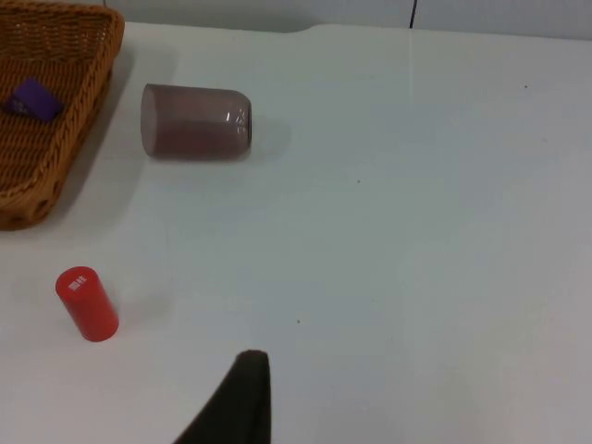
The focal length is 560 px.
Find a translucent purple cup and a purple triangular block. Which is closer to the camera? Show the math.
Translucent purple cup: pixel (194, 120), depth ≈ 51.5 cm
Purple triangular block: pixel (31, 96), depth ≈ 56.9 cm
Compare the depths: 51.5 < 56.9
Closer: translucent purple cup
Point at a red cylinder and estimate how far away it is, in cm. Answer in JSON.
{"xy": [85, 302], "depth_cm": 38.6}
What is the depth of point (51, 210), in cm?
51.0
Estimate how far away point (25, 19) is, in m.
0.615
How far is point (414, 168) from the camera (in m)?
0.560
